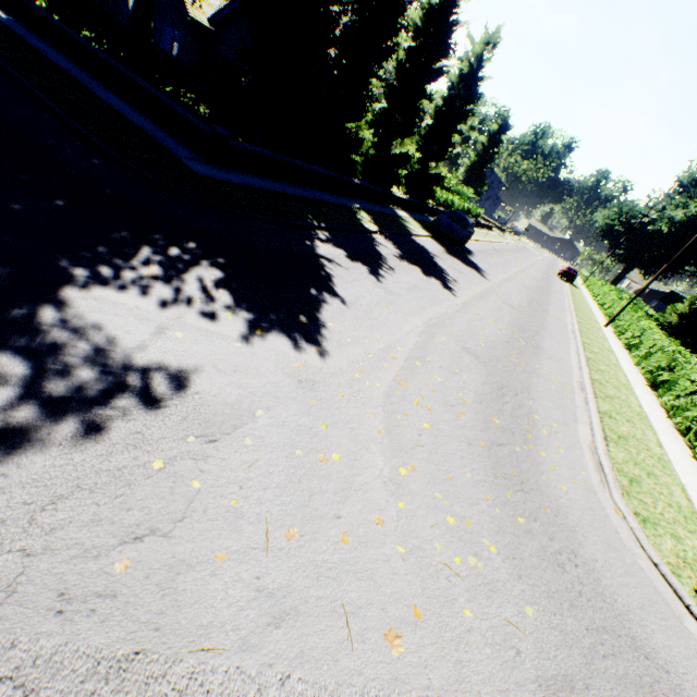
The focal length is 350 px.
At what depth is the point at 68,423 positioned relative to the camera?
276 cm

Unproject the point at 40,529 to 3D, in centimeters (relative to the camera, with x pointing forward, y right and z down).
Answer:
(219, -193, 114)

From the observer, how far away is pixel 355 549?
120 inches

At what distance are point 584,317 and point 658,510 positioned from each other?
19878 millimetres

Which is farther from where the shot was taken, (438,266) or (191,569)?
(438,266)

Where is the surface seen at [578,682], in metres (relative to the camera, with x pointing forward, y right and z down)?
(3.04, 2.01, 2.92)

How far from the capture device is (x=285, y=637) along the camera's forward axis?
233 centimetres

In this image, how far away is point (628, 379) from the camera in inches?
545

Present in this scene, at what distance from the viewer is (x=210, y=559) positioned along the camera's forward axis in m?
2.49

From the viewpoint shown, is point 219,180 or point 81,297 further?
point 219,180

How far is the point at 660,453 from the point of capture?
28.1 feet

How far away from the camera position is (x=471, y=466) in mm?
4738

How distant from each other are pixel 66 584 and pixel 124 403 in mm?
1428

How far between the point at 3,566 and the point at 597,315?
111 ft

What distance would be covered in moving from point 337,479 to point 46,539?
7.34ft

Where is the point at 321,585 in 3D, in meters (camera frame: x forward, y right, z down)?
(2.69, -0.21, 1.83)

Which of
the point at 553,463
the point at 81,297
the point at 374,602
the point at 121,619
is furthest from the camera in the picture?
the point at 553,463

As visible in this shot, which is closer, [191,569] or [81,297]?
[191,569]

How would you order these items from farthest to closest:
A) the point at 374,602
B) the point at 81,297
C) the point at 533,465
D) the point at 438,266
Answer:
the point at 438,266, the point at 533,465, the point at 81,297, the point at 374,602

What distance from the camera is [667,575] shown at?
4762mm

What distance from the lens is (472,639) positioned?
2.90 m

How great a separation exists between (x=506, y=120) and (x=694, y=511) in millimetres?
69053

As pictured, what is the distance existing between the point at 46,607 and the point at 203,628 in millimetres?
869
